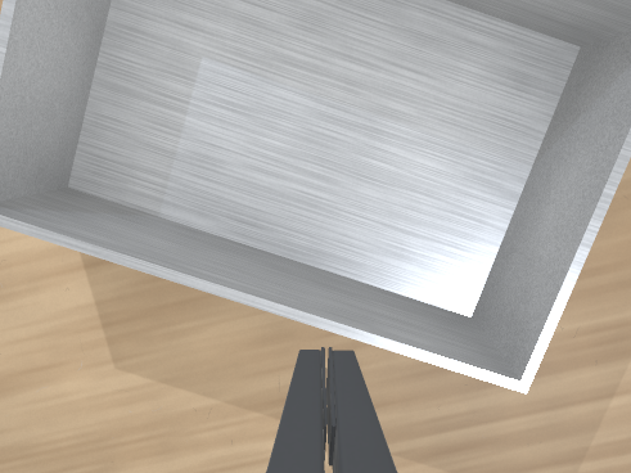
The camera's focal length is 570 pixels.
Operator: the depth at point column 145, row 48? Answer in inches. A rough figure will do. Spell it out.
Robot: Eight inches.
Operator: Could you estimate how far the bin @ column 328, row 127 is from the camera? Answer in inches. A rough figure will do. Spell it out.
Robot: Eight inches.
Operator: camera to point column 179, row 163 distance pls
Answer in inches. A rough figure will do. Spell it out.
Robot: Nine inches.
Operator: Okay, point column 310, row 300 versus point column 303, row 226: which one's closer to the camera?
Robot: Point column 310, row 300.
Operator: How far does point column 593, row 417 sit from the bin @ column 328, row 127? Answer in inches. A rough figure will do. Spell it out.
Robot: Six inches.
